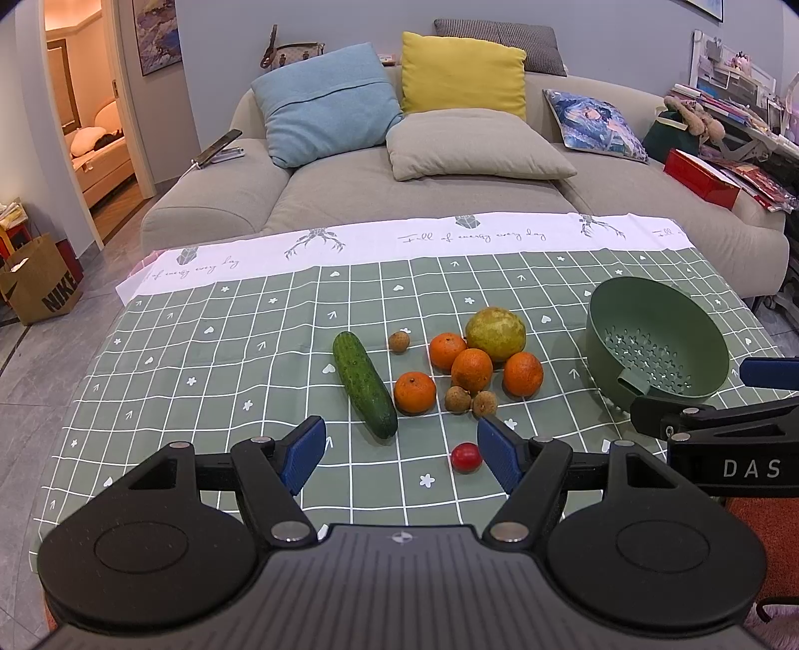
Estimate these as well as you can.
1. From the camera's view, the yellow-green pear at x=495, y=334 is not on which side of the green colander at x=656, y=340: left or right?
Right
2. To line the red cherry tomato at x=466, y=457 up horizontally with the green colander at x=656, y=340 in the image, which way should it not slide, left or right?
Left
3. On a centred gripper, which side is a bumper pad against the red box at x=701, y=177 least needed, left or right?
Left
